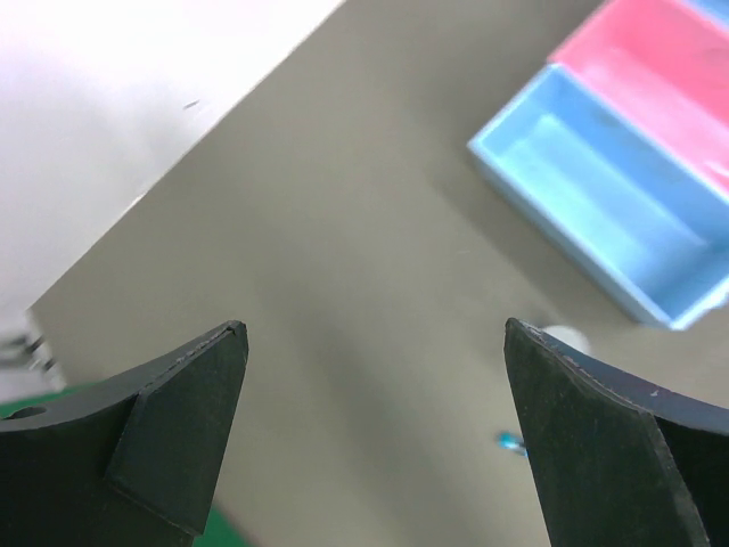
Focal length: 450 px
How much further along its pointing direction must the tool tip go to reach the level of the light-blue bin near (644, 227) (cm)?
About 15.4cm, forward only.
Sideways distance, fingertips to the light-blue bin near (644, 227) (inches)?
For the light-blue bin near (644, 227): 7.8in to the right.
